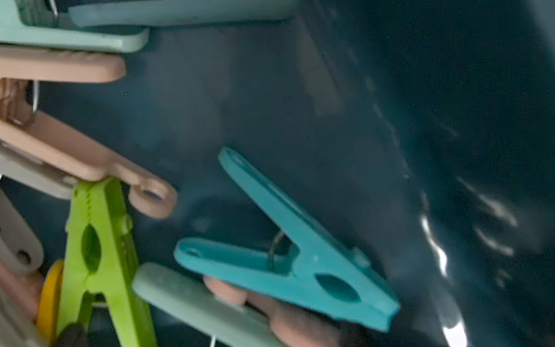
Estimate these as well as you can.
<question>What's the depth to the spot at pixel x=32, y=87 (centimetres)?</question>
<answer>11.5</answer>
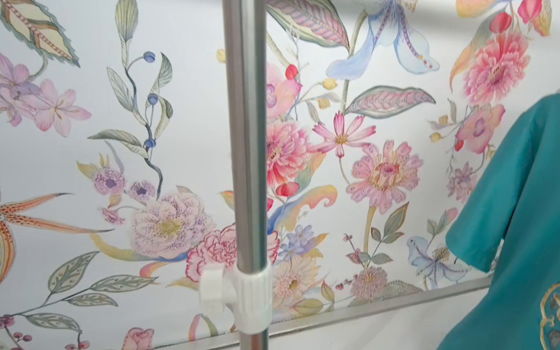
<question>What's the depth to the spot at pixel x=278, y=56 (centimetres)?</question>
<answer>45.2</answer>
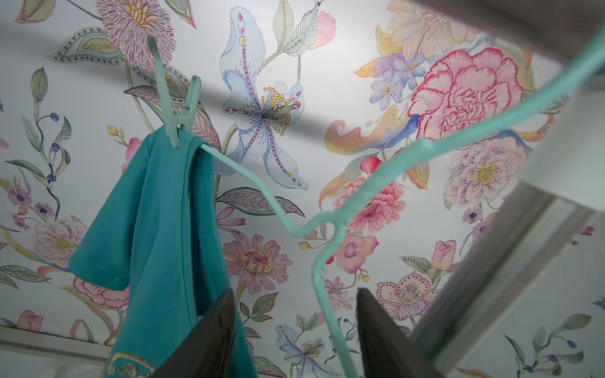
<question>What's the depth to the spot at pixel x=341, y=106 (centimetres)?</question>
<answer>32.9</answer>
